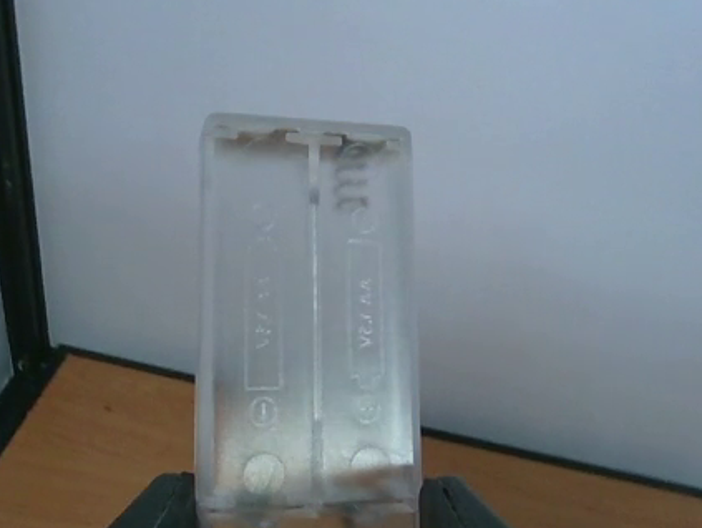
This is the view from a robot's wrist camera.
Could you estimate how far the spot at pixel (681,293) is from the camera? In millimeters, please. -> 556
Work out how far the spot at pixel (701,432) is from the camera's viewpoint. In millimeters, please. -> 641
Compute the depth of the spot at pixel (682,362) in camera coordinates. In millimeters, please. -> 596
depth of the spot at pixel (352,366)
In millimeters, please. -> 97
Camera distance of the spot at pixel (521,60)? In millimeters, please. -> 461
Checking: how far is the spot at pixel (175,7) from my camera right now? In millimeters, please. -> 459
